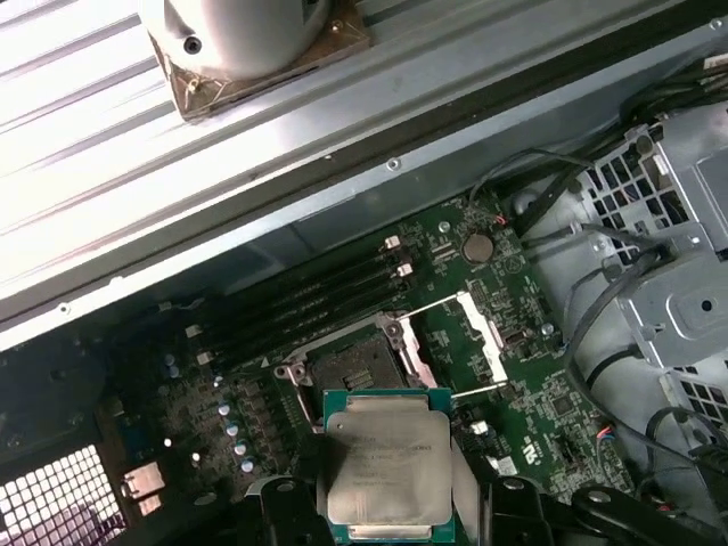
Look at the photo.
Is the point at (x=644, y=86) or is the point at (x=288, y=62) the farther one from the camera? point at (x=288, y=62)
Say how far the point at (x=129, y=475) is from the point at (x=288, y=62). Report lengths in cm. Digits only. 31
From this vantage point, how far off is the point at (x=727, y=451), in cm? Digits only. 25
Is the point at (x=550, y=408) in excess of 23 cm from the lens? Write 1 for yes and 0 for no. 1
